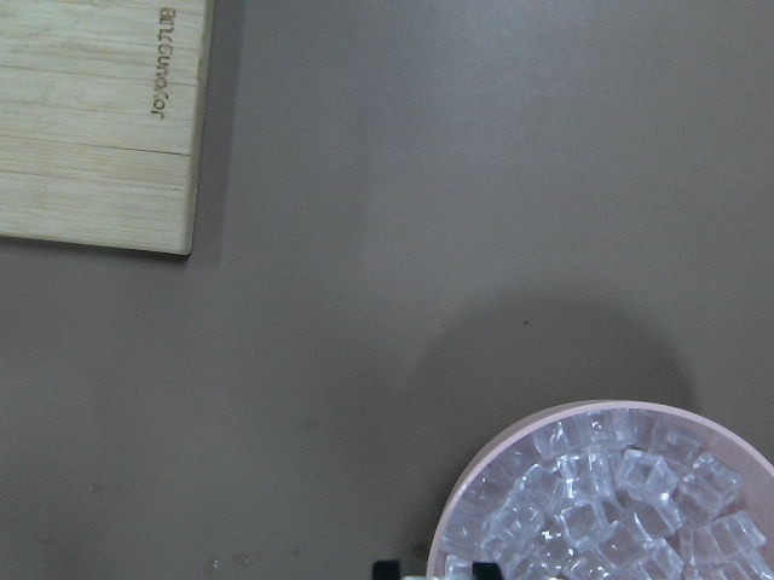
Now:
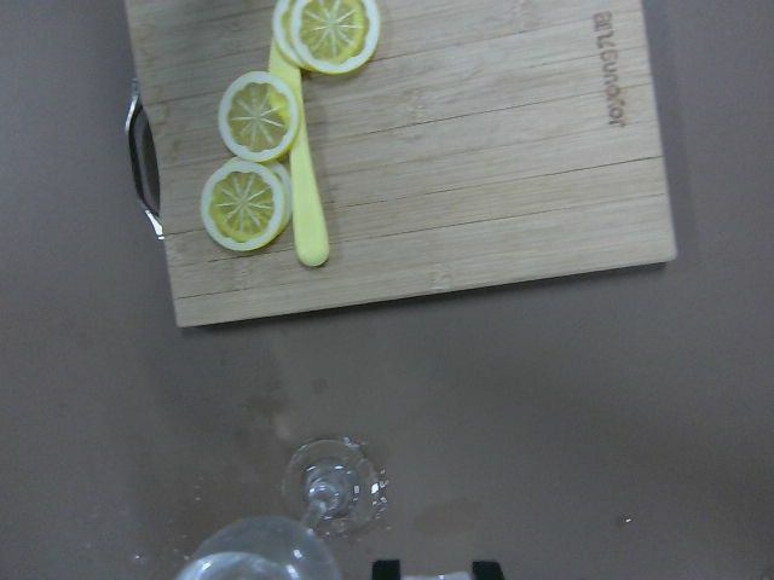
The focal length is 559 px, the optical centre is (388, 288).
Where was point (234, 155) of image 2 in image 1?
out of view
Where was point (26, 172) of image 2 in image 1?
out of view
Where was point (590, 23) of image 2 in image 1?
[156, 15]
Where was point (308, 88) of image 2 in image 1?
out of view
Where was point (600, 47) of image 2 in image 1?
[159, 40]
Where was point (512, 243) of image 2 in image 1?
[39, 200]
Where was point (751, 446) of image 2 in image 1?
[222, 444]
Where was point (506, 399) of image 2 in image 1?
[16, 350]
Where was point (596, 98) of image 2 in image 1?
[145, 85]
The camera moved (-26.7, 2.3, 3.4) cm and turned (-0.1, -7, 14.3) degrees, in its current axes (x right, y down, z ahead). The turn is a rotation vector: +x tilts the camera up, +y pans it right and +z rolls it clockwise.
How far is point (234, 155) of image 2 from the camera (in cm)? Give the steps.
Match in image 1: out of view, so can't triangulate
Depth by eye ≈ 37.7 cm
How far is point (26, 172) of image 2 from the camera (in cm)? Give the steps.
Match in image 1: out of view, so can't triangulate
Depth by eye ≈ 41.6 cm
